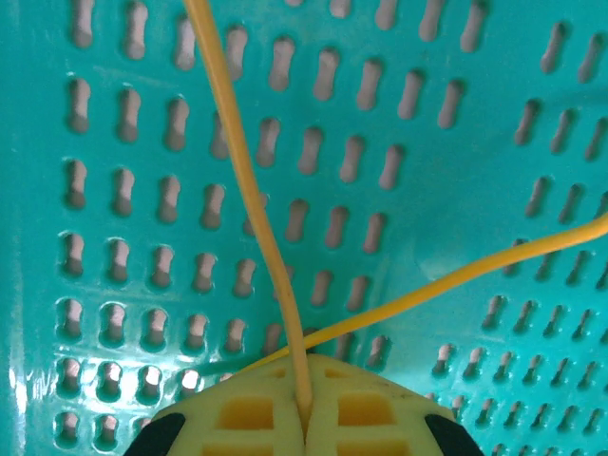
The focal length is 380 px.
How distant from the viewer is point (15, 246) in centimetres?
8.0

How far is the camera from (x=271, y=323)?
0.093m

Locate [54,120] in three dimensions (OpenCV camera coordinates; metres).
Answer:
(-0.050, -0.022, 0.073)

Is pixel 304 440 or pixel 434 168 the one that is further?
pixel 434 168

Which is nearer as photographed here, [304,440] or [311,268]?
[304,440]

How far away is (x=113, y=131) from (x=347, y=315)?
0.222ft

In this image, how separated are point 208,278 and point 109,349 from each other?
0.100ft

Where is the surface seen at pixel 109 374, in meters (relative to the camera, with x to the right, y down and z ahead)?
(-0.049, 0.036, 0.093)

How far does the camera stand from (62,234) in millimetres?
80

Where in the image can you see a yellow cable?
(242, 161)

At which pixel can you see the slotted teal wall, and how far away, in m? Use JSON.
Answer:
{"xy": [123, 190], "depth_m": 0.079}

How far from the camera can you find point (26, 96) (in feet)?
0.235

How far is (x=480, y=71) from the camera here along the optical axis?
80 millimetres

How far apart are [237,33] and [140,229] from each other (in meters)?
0.046

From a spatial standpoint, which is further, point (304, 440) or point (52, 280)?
point (52, 280)

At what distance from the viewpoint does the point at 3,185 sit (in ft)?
0.248

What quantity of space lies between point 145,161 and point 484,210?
0.078 metres

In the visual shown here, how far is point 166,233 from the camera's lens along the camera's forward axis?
0.273ft

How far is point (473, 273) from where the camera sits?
0.089 meters
